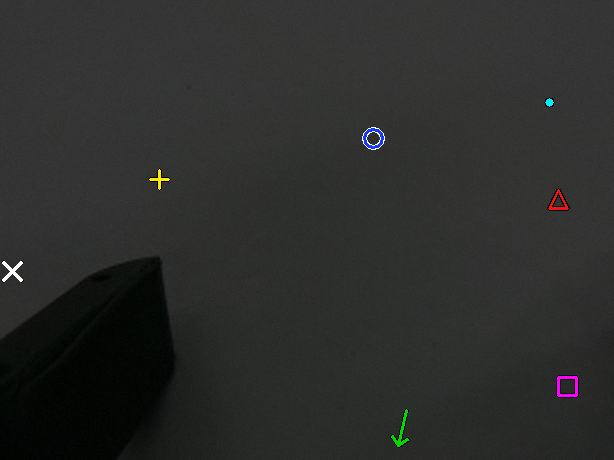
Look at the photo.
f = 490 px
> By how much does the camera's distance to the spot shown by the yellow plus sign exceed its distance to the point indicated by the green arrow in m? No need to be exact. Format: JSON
{"answer_m": 0.04}
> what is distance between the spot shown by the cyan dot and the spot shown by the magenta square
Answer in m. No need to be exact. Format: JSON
{"answer_m": 0.09}
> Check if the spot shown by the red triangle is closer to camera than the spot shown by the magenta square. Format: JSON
{"answer": false}
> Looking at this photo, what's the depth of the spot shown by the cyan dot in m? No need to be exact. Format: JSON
{"answer_m": 0.15}
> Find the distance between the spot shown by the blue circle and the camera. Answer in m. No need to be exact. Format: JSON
{"answer_m": 0.15}
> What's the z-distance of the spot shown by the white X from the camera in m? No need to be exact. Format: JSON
{"answer_m": 0.14}
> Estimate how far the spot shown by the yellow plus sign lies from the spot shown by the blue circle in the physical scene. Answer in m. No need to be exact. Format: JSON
{"answer_m": 0.06}
